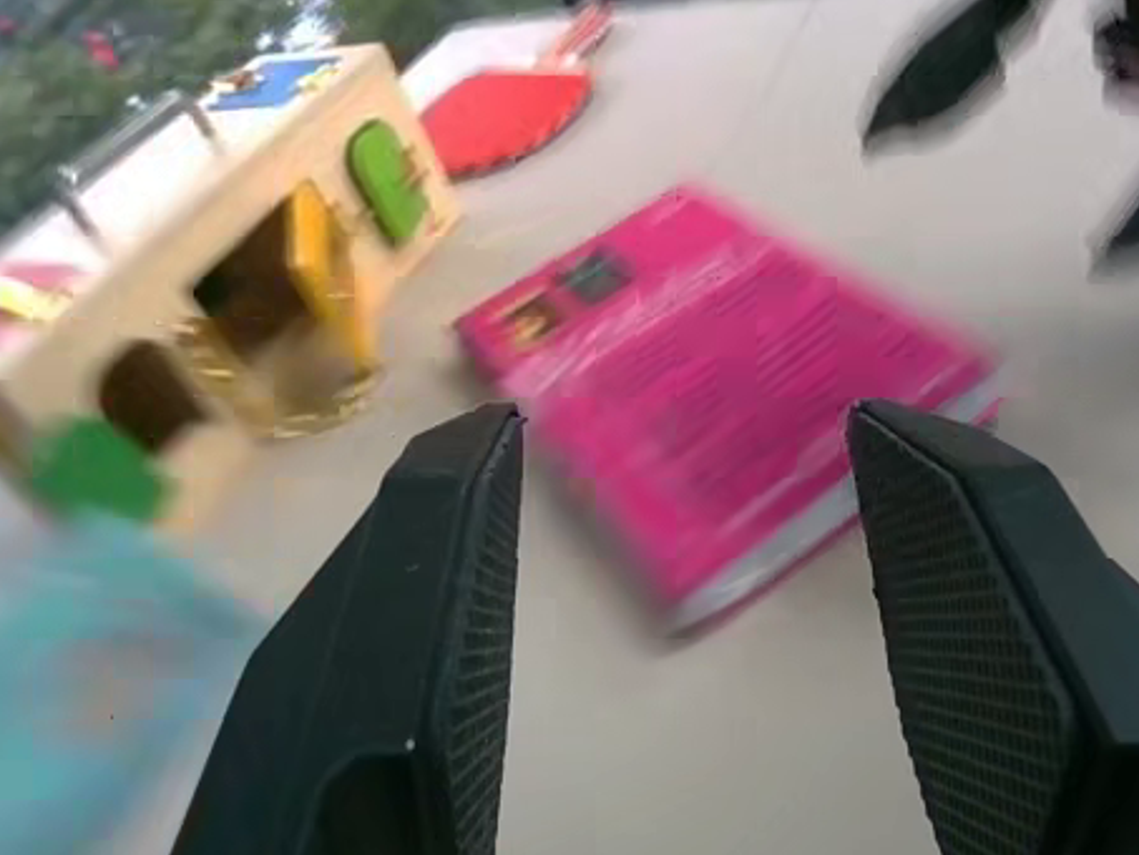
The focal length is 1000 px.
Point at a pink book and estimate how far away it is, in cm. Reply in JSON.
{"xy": [687, 358], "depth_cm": 43.1}
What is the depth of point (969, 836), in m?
0.073
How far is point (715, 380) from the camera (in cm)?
41.5
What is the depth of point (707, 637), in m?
0.350
